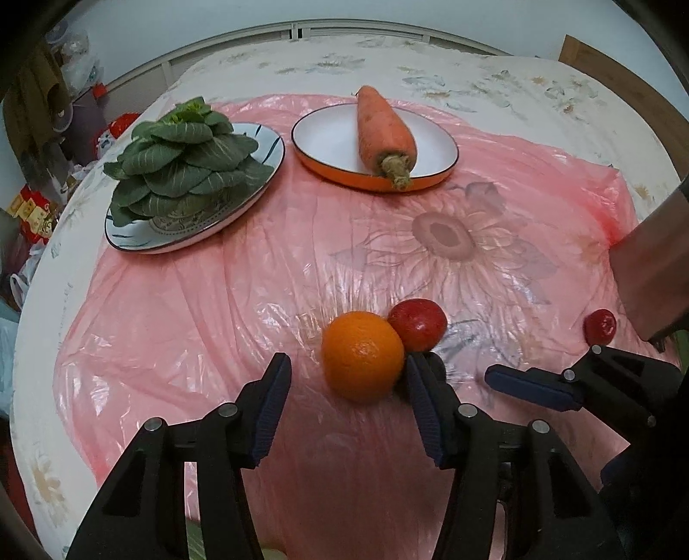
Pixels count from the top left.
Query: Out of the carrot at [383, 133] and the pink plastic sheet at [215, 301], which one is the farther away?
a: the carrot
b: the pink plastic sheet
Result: a
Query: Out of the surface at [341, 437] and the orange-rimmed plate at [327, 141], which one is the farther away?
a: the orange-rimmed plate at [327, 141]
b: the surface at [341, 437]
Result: a
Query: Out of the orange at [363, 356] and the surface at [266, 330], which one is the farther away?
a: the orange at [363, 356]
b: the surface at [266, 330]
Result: b
